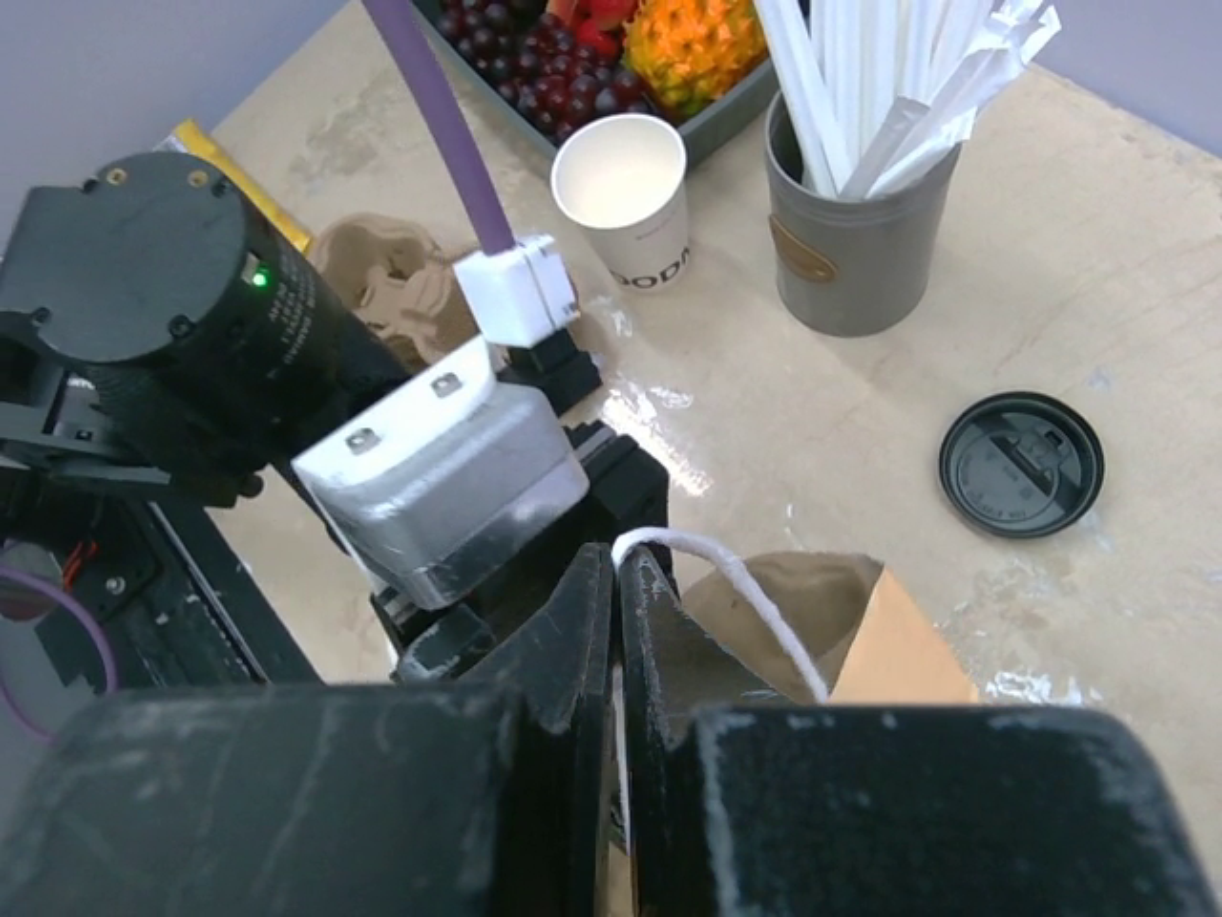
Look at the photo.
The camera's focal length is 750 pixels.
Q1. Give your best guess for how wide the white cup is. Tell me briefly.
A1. The white cup is approximately 8.3 cm in width.

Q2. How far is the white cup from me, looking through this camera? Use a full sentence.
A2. The white cup has a depth from the camera of 50.9 cm.

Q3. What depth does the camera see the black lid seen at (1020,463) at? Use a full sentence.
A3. Seen from the camera, the black lid seen at (1020,463) lies at a depth of 47.2 cm.

